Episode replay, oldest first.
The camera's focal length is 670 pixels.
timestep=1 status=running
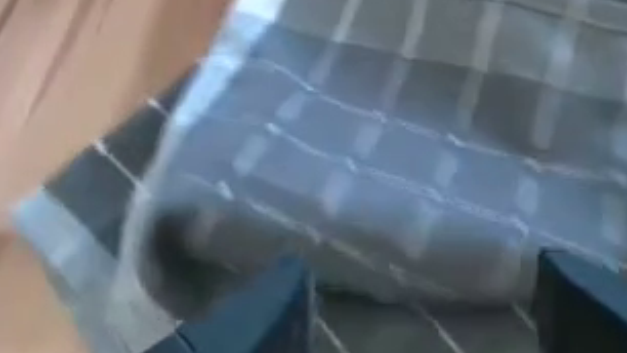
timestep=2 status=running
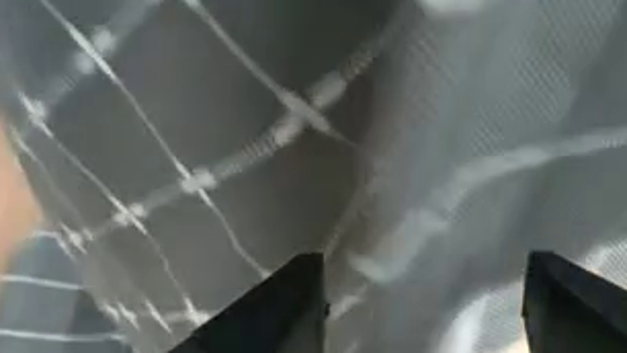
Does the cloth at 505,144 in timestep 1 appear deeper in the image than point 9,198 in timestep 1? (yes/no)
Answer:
no
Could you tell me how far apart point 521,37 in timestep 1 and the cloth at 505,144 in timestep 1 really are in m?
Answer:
around 0.047 m
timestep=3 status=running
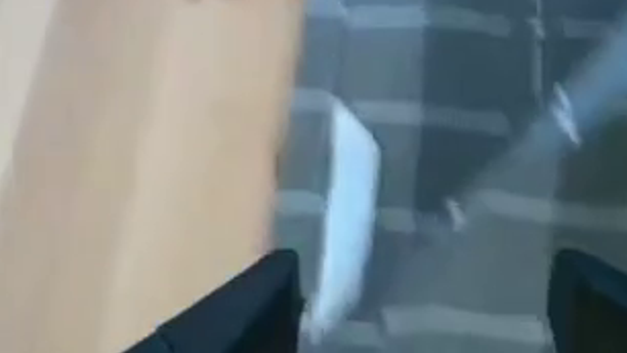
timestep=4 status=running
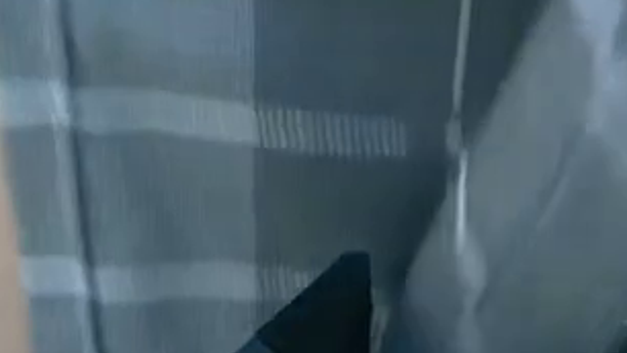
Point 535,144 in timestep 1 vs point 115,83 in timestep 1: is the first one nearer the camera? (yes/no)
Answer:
yes
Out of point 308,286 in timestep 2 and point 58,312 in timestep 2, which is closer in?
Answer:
point 308,286 in timestep 2
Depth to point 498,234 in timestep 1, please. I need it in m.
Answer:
around 0.240 m
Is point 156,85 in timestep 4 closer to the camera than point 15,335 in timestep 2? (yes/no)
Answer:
yes
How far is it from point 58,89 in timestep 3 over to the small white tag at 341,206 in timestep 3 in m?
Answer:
around 0.096 m
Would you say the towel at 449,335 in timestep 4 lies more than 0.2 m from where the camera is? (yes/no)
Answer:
no
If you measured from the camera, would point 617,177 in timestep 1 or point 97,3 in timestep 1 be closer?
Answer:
point 617,177 in timestep 1
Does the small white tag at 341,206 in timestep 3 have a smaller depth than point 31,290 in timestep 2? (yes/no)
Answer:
yes
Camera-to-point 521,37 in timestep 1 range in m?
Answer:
around 0.276 m
